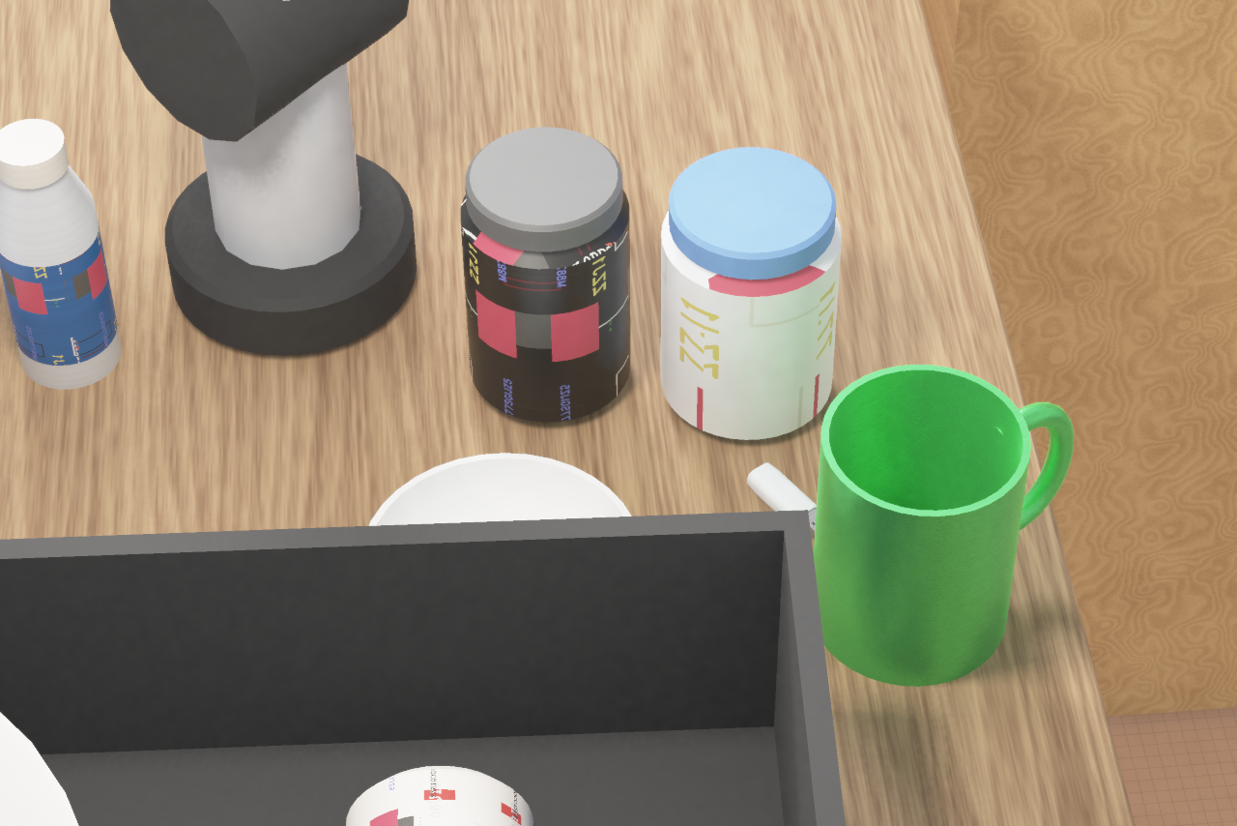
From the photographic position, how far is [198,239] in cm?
128.2

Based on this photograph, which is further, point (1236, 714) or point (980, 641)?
point (1236, 714)

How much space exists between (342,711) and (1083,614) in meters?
1.114

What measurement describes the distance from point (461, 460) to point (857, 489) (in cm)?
19.1

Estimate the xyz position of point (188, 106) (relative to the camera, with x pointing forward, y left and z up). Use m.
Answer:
(1.198, 0.181, 0.129)

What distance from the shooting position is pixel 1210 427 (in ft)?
6.529

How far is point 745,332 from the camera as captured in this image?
118.7cm

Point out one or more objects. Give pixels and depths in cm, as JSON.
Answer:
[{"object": "plug", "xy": [780, 492], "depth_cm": 120.6}]

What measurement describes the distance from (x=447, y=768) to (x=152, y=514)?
243mm

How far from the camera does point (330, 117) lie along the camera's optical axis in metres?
1.223

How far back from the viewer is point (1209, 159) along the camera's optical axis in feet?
5.930

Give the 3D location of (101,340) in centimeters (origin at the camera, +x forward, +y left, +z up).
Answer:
(125.7, 22.8, 3.2)

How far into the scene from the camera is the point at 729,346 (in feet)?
3.918

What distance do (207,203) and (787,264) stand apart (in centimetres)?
29.1

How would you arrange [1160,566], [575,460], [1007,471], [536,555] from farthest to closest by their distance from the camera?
[1160,566] > [575,460] > [1007,471] > [536,555]

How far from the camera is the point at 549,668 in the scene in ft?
3.598

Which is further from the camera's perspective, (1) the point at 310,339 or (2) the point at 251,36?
(1) the point at 310,339

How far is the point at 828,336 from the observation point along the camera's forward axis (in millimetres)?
1217
